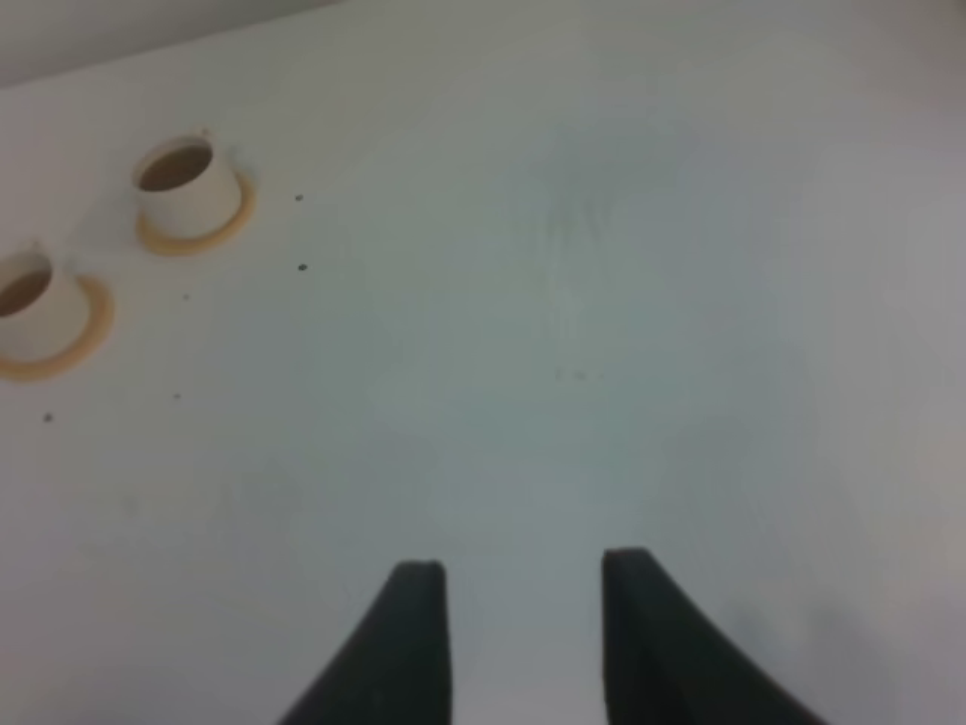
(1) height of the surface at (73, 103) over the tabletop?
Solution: It's 0 centimeters up.
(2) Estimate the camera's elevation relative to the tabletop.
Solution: It's 28 centimeters up.
